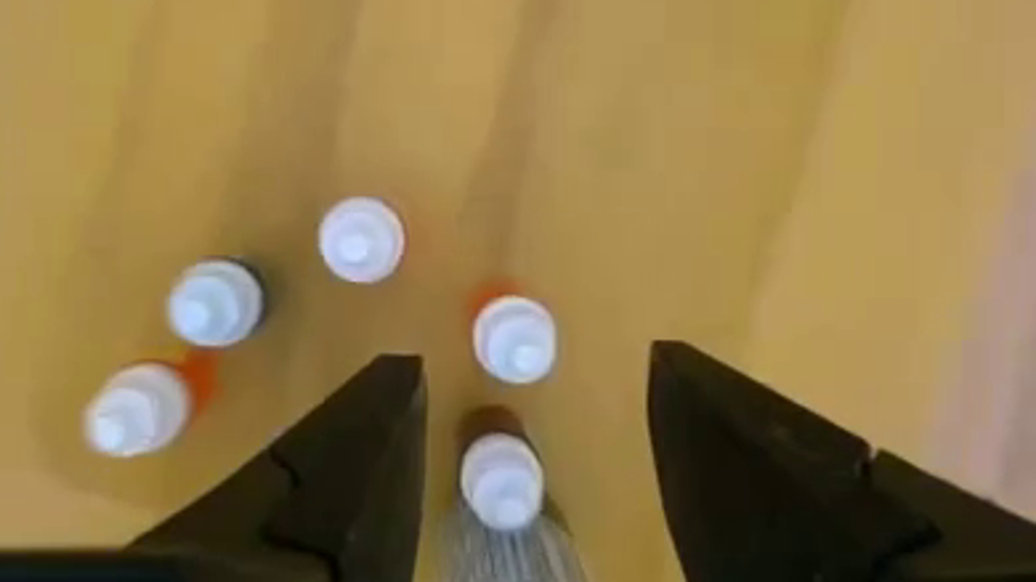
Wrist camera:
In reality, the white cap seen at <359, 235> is 0.017 metres wide.
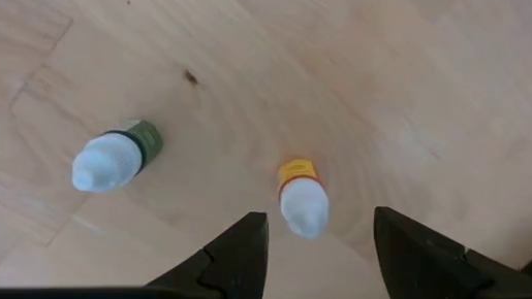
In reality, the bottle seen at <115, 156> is 0.018 metres wide.
